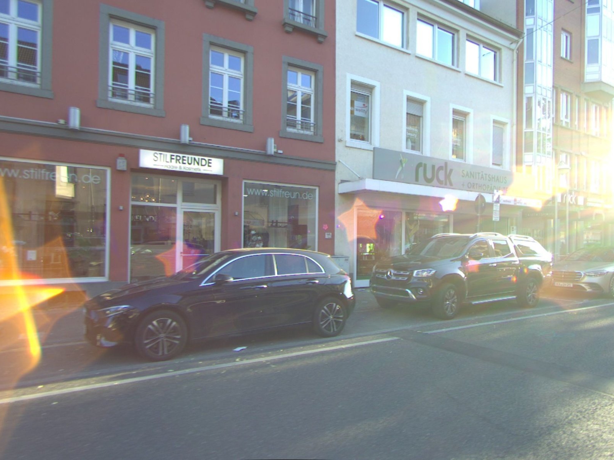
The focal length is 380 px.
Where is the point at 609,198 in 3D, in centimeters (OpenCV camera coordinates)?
(1664, -167, 2161)

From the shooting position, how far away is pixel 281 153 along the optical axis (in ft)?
34.7

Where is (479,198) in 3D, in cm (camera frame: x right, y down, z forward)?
(538, -95, 1211)

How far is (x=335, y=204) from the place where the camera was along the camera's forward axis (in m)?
11.7

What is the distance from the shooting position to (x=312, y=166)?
443 inches

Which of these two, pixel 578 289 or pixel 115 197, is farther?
pixel 578 289

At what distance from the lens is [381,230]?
514 inches

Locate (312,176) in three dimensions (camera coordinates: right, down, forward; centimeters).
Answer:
(14, -152, 1125)

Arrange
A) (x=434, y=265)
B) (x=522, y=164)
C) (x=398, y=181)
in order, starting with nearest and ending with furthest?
(x=434, y=265) < (x=398, y=181) < (x=522, y=164)

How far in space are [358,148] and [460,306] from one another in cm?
566

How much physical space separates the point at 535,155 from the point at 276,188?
12.3 meters

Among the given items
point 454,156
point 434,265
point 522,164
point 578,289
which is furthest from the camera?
point 522,164

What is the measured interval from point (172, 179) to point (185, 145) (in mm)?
1871

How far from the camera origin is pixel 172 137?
900 centimetres

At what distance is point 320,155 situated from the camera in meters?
11.4

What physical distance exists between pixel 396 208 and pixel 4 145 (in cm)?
1092

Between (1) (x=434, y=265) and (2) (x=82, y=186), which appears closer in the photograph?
(1) (x=434, y=265)

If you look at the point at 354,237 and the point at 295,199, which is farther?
the point at 295,199

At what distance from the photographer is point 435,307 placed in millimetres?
7874

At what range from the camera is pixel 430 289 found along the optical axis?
7.73 m

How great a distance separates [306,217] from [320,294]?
575cm

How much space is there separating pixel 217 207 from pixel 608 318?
29.7 feet

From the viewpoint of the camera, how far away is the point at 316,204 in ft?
37.3
